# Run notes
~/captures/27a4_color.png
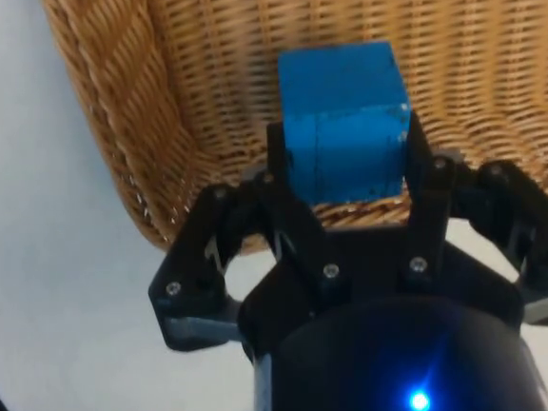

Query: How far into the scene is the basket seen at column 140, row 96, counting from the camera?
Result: roughly 10.8 inches
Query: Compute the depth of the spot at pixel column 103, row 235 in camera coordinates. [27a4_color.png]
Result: roughly 15.1 inches
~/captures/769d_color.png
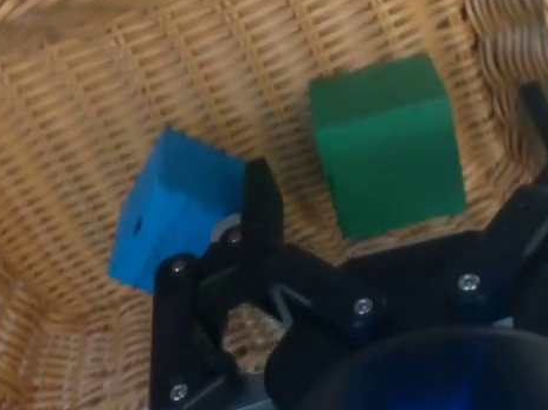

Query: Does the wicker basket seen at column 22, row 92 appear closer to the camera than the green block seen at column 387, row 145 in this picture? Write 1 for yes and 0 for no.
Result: 0
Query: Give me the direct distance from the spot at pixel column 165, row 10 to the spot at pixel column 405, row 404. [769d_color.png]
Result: roughly 8.7 inches
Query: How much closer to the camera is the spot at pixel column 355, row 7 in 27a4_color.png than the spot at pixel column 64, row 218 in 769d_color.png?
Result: 2.0 inches
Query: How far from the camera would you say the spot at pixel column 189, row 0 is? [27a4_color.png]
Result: roughly 10.9 inches
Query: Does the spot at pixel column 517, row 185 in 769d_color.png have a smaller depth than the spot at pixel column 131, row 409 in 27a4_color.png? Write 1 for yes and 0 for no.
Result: 1
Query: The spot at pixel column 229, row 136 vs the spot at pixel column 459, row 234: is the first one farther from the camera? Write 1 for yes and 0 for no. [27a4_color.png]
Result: 0
